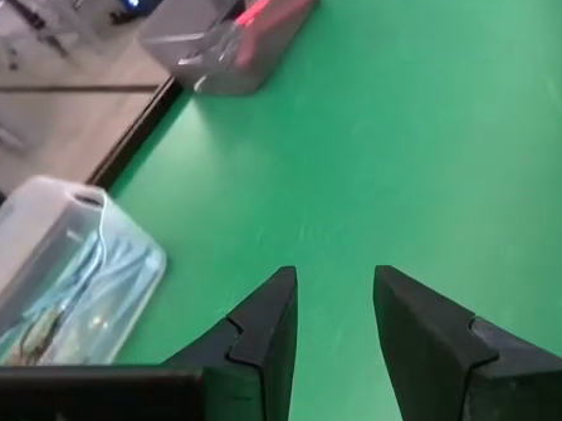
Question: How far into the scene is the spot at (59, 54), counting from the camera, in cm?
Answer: Somewhere near 350.7 cm.

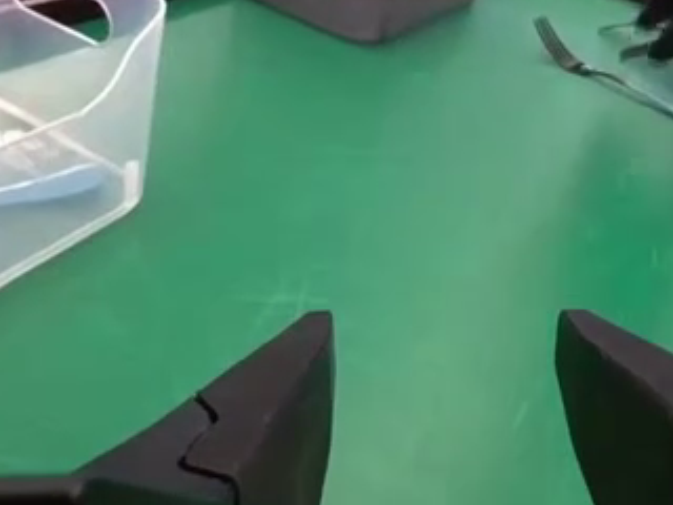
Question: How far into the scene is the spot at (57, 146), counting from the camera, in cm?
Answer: Somewhere near 22.5 cm.

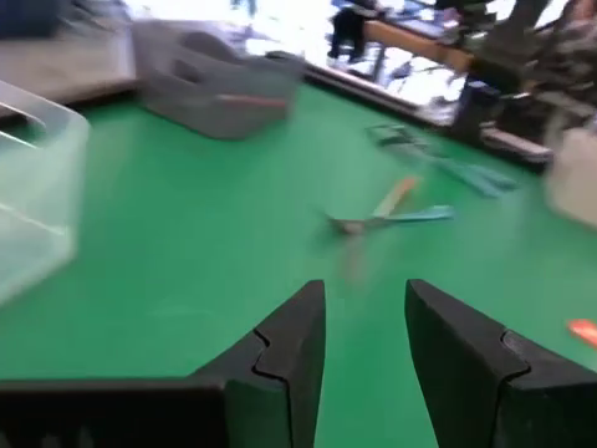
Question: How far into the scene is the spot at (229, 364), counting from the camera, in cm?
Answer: Somewhere near 6.3 cm.

